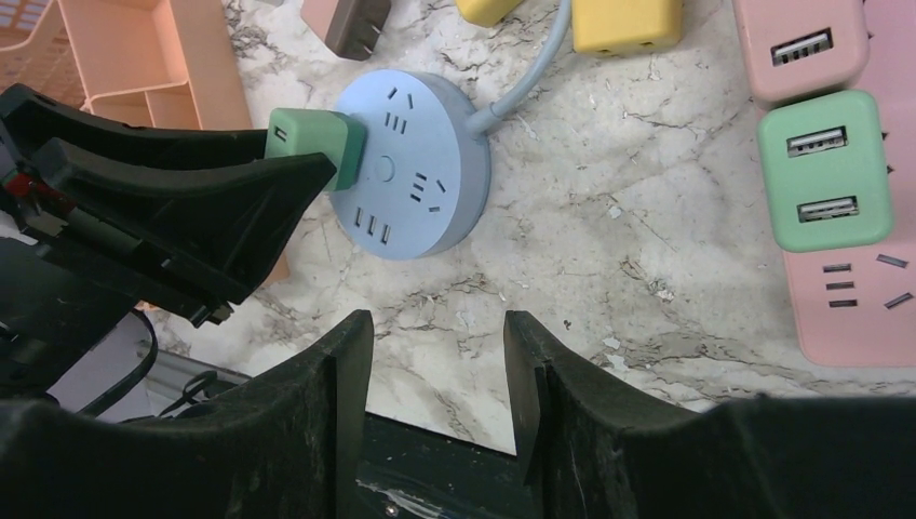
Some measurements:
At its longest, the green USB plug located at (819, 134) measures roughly 39 mm.
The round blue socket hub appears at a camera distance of 266 mm.
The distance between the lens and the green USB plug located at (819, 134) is 120 mm.
